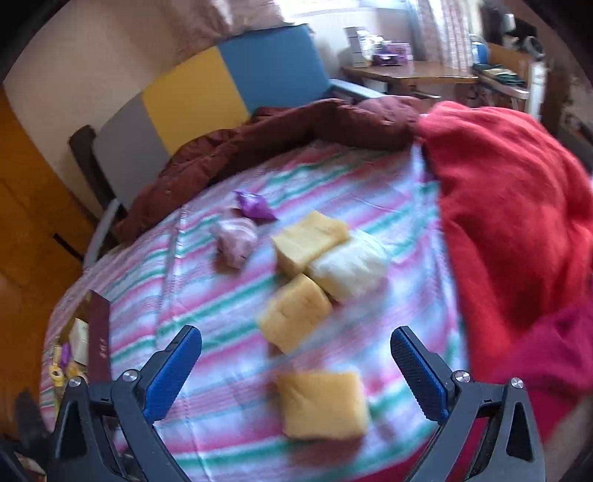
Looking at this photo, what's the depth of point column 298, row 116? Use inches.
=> 14.2
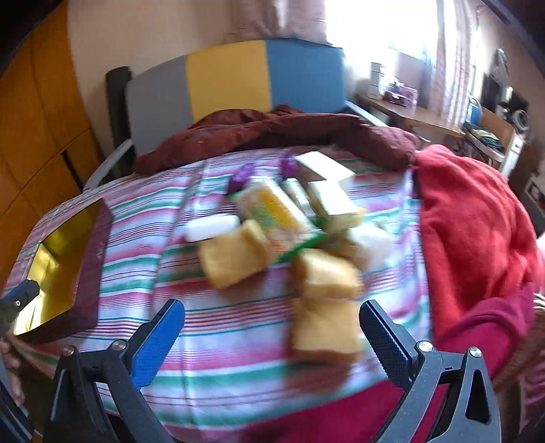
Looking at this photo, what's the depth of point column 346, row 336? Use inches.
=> 6.3
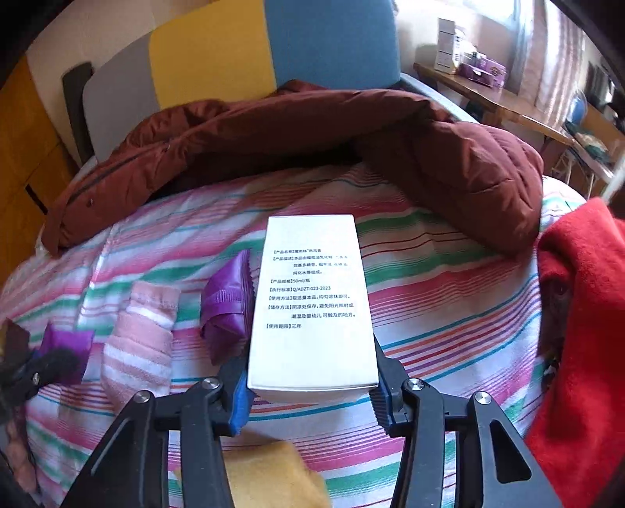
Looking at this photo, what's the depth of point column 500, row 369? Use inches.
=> 4.7
